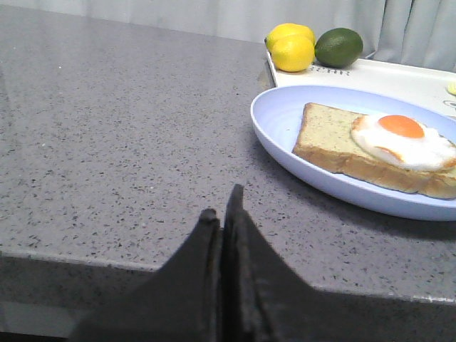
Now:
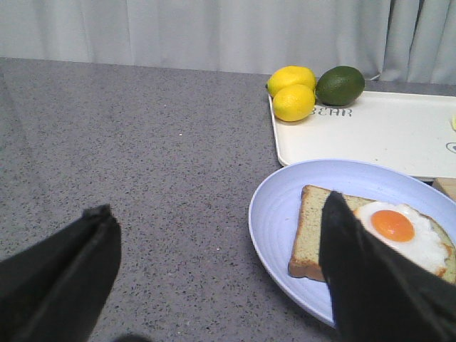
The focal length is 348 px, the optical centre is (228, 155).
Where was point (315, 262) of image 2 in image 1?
[322, 148]
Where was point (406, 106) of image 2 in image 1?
[402, 75]
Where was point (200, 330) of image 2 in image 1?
[195, 197]
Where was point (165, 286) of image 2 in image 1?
[157, 164]
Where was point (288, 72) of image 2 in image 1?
[289, 27]
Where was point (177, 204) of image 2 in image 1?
[171, 111]
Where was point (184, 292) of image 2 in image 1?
[177, 170]
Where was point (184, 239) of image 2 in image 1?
[178, 135]
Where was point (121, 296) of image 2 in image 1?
[107, 166]
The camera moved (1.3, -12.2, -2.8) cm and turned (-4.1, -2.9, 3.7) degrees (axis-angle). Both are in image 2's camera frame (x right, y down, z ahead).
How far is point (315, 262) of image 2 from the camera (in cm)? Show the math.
In image 1: (322, 148)
Lens distortion: small
Without the rotation = (322, 148) rotated by (4.1, 2.9, -3.7) degrees = (340, 116)
Disparity in y = 116 - 262 = -146 px
Pixels from centre = 116 - 155 = -39 px
Depth = (focal length × move down - pixels from centre × move ahead) / disparity = (348 × (-12.2) - (-39) × (-2.8)) / (-146) = (-4245.6 - 109.2) / (-146) = -4354.8 / (-146) = 29.8 cm
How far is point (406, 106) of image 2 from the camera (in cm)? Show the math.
In image 1: (402, 75)
Lens distortion: small
Without the rotation = (402, 75) rotated by (4.1, 2.9, -3.7) degrees = (422, 33)
Disparity in y = 33 - 106 = -73 px
Pixels from centre = 33 - 155 = -122 px
Depth = (focal length × move down - pixels from centre × move ahead) / disparity = (348 × (-12.2) - (-122) × (-2.8)) / (-73) = (-4245.6 - 341.6) / (-73) = -4587.2 / (-73) = 62.8 cm
